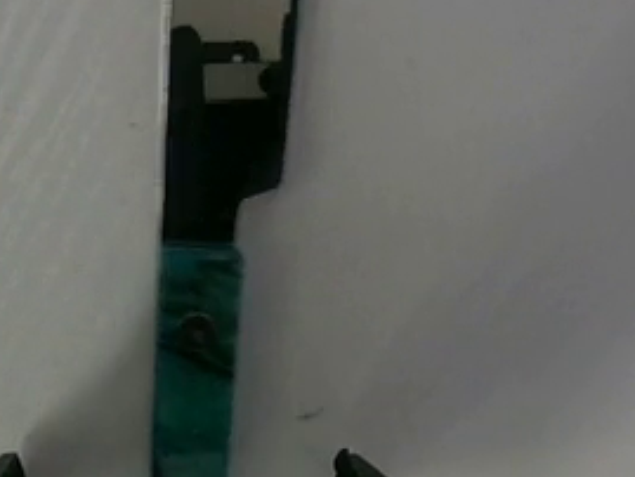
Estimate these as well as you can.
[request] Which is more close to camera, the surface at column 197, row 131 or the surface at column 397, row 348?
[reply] The surface at column 197, row 131
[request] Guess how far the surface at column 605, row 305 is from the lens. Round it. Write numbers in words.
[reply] Fifteen centimetres
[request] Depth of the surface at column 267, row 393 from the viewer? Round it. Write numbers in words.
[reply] Fifteen centimetres
